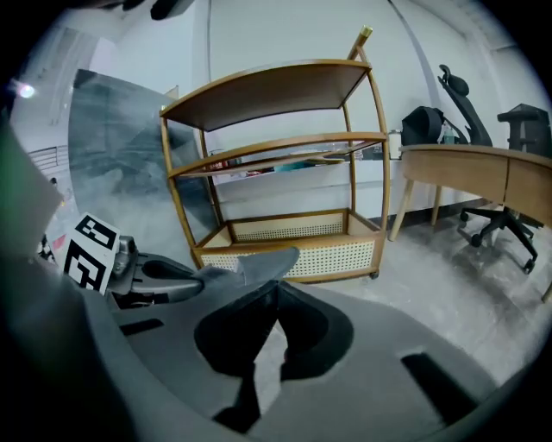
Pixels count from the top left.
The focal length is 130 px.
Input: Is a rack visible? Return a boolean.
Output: True
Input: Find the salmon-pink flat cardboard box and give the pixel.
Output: I don't see any salmon-pink flat cardboard box in this image.
